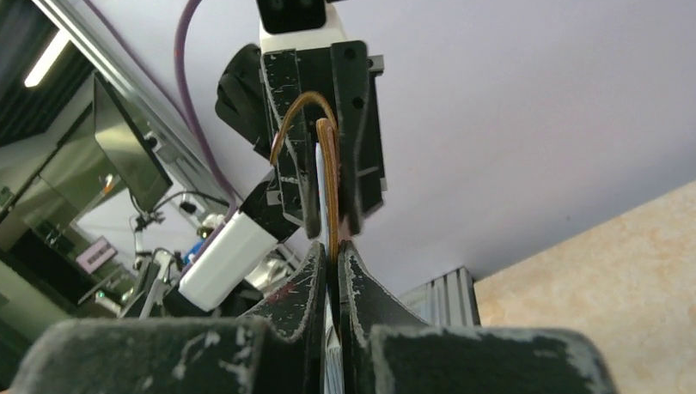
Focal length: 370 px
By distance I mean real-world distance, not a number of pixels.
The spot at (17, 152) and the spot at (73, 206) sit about 76.7 centimeters from each other.
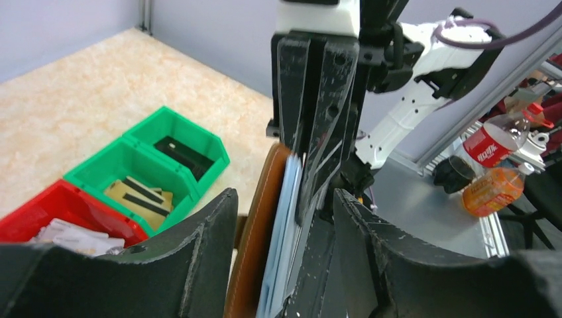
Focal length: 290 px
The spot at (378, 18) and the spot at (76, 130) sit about 61.5 centimeters from each other.
